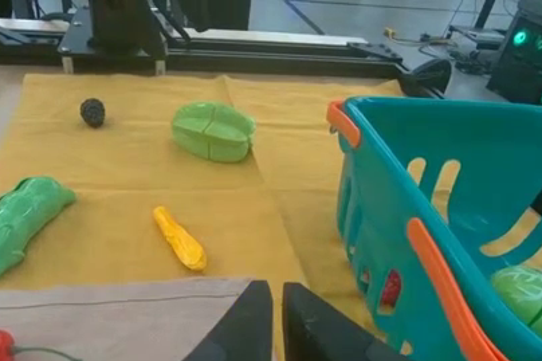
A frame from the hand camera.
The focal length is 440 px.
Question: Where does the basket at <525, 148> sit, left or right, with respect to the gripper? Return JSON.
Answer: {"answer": "right"}

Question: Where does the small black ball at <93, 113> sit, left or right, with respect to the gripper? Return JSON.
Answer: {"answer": "left"}

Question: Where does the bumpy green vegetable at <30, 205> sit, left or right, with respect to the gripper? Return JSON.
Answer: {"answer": "left"}

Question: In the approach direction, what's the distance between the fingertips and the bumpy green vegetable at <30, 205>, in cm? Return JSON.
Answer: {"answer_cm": 16.9}

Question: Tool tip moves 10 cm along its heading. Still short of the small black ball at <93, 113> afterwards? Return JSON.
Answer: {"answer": true}

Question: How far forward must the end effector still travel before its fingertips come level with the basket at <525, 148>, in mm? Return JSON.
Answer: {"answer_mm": 199}

